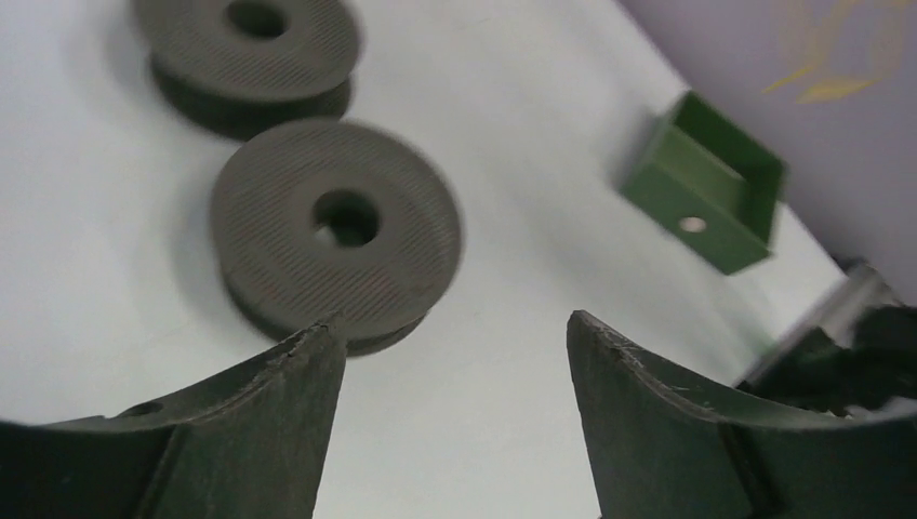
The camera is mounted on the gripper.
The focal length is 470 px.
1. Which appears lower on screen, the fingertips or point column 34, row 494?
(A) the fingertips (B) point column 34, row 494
(B) point column 34, row 494
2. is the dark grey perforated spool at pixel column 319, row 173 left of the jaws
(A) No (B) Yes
(B) Yes
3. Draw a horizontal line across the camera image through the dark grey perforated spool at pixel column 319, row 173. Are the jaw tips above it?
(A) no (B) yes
(A) no
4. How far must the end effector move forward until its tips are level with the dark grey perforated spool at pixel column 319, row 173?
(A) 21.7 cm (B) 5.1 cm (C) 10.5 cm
(A) 21.7 cm
